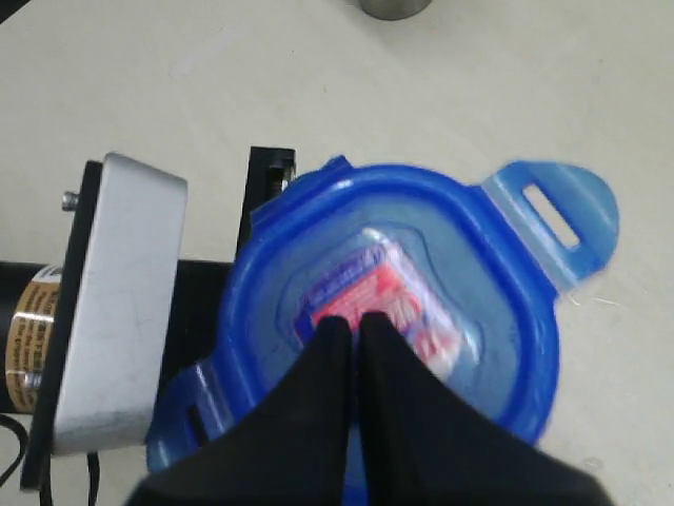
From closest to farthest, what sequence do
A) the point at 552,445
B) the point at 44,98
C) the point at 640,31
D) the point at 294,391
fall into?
the point at 294,391 → the point at 552,445 → the point at 640,31 → the point at 44,98

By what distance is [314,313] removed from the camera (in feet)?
0.437

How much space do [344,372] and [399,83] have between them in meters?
0.296

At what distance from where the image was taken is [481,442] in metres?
0.065

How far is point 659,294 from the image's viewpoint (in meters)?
0.276

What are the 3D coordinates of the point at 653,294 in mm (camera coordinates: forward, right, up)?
(277, 167, -33)

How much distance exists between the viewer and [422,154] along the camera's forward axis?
0.335 m

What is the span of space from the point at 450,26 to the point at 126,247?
1.018 feet

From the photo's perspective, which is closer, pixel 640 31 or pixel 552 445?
pixel 552 445

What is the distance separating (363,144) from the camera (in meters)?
0.348

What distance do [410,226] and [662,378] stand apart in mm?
207

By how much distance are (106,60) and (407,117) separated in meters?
0.258

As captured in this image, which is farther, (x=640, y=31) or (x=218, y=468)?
(x=640, y=31)

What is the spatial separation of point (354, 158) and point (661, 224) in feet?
0.596

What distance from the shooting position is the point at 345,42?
1.247 ft

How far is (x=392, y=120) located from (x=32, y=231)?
0.276 meters

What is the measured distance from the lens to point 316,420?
0.072 meters

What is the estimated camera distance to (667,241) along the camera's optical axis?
0.931 ft

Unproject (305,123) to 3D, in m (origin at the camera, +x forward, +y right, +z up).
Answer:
(0.365, -0.021, 0.076)

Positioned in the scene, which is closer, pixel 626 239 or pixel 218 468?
pixel 218 468

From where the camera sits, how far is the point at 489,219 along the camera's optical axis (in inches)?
5.14

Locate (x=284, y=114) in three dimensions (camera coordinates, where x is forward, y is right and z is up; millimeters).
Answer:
(371, -37, 84)

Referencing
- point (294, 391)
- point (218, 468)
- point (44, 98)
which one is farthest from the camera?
point (44, 98)
